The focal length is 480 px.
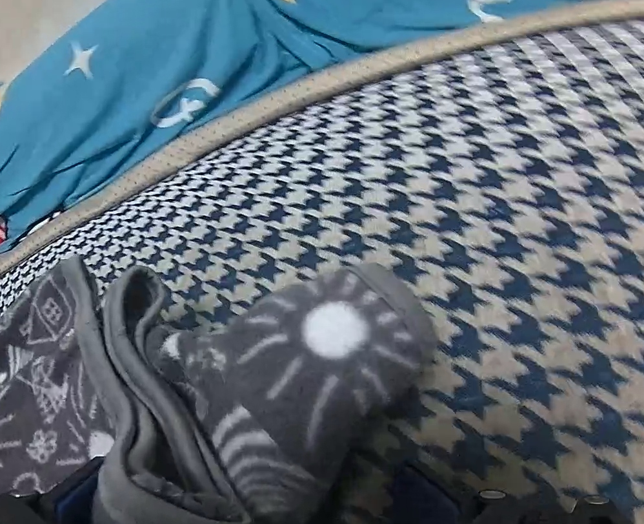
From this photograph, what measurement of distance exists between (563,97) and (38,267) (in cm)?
49.0

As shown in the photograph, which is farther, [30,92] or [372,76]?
[30,92]

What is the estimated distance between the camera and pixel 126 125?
1.433ft

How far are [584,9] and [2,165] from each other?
618 millimetres

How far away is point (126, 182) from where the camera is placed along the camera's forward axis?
447 millimetres

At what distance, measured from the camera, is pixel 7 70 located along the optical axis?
497 millimetres

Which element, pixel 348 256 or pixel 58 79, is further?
pixel 58 79

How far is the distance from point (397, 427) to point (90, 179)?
1.452 ft

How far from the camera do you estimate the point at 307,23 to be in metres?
0.365

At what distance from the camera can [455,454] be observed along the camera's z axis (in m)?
0.149

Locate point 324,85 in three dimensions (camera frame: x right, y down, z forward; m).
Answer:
(0.005, -0.143, 0.370)

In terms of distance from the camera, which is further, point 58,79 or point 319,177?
point 58,79

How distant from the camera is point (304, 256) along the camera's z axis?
25.4 centimetres

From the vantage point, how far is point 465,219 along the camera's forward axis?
22.1cm

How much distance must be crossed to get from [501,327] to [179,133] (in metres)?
0.356

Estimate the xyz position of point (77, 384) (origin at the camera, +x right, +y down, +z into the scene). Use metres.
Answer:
(-0.092, 0.044, 0.160)

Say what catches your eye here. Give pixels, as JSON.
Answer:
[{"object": "garment", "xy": [313, 370]}]

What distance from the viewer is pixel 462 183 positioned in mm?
238
